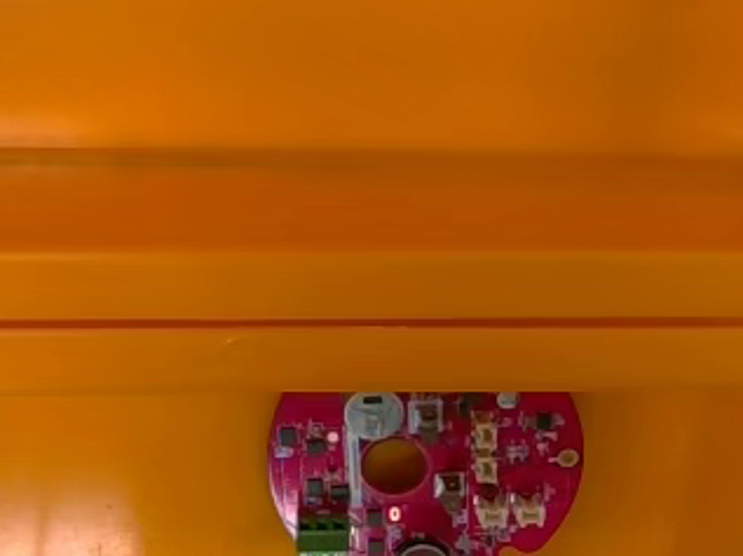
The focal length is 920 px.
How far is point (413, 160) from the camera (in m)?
0.25
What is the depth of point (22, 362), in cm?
18.8
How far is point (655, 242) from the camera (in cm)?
19.6
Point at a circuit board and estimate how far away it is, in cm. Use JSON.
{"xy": [476, 479], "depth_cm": 26.8}
